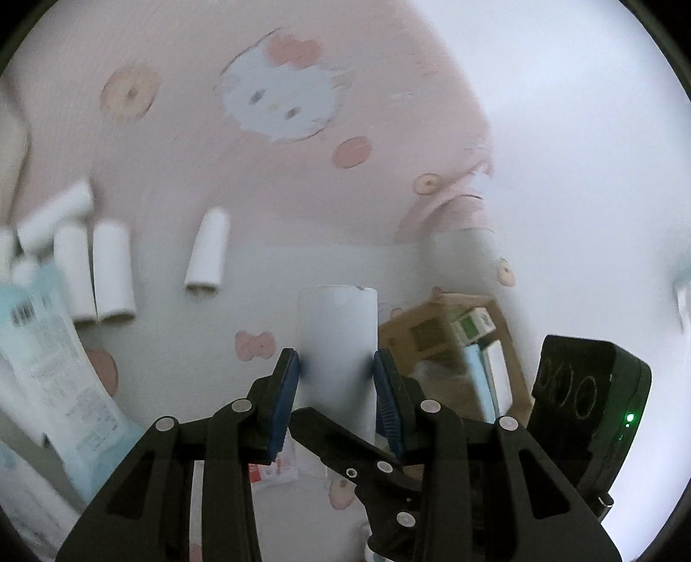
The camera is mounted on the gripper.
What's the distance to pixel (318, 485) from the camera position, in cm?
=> About 25.4 cm.
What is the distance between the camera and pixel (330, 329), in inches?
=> Roughly 4.8 in from the viewpoint.
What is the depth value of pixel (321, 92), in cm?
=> It's about 28.0 cm away.
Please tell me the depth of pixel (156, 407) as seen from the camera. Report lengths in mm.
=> 197 mm or so.
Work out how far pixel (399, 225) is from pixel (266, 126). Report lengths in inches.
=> Estimated: 13.0 in.
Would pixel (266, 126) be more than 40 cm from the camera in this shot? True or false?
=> false
